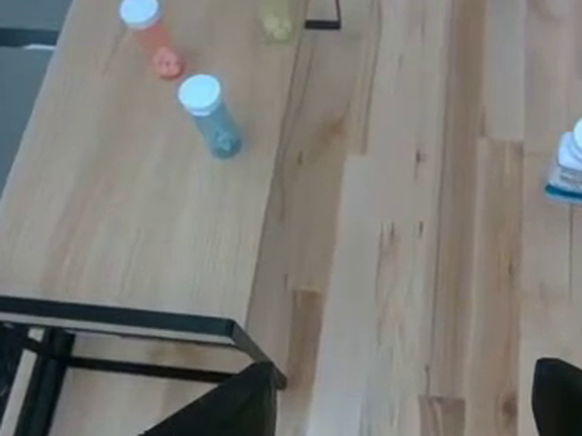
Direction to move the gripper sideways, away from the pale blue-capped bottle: right.
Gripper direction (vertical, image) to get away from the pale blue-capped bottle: down.
